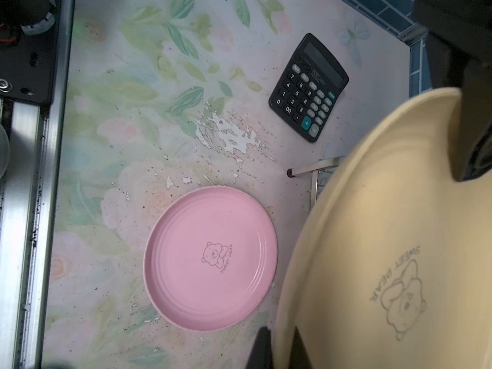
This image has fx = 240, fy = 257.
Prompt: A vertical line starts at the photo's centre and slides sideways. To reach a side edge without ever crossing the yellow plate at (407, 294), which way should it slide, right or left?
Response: left

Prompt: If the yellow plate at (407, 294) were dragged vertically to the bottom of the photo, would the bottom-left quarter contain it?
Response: no

